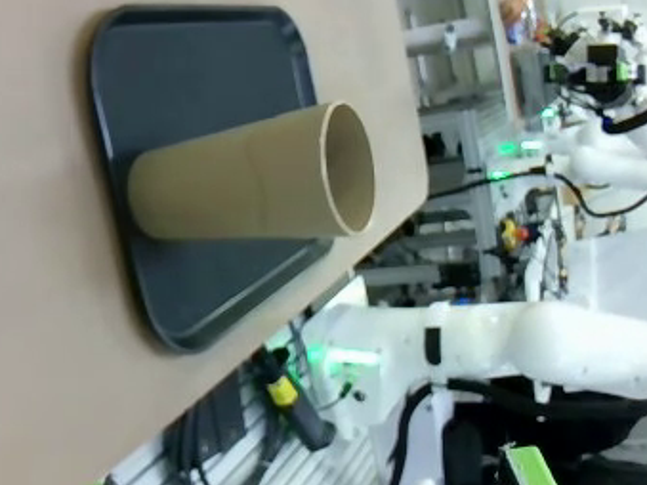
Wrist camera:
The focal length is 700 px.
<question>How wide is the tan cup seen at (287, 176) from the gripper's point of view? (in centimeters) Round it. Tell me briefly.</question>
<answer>About 7 cm.</answer>
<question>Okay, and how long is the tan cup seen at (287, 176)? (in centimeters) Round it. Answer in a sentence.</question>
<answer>That's around 17 cm.</answer>
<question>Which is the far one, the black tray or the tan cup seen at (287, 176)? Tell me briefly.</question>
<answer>Probably the black tray.</answer>
